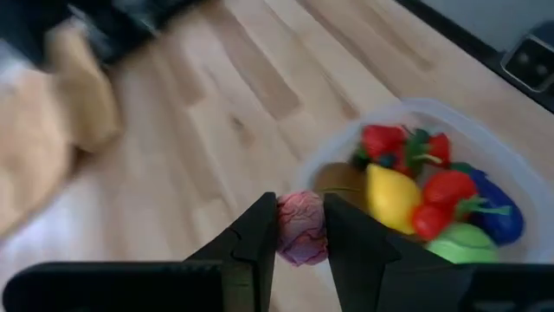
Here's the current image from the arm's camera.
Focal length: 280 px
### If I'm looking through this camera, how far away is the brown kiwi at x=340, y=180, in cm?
~23.4 cm.

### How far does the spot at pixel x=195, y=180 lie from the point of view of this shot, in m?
~0.328 m.

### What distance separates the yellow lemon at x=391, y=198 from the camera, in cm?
~22.1 cm.

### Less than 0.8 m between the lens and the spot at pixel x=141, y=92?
Yes.

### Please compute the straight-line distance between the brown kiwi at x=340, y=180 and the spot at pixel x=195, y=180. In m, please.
~0.177 m.

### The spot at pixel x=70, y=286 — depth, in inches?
~1.4 in.

